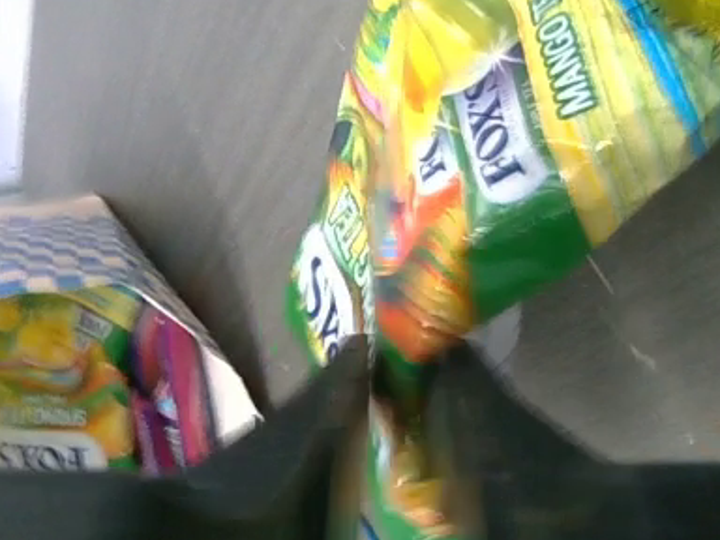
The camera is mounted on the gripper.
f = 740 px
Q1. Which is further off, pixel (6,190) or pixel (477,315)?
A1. Comparing pixel (477,315) and pixel (6,190), the more distant object is pixel (6,190).

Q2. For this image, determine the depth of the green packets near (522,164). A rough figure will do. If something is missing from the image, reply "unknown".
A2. The picture puts the green packets near (522,164) at a depth of 11 centimetres.

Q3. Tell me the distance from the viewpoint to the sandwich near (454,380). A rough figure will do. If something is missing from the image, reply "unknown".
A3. unknown

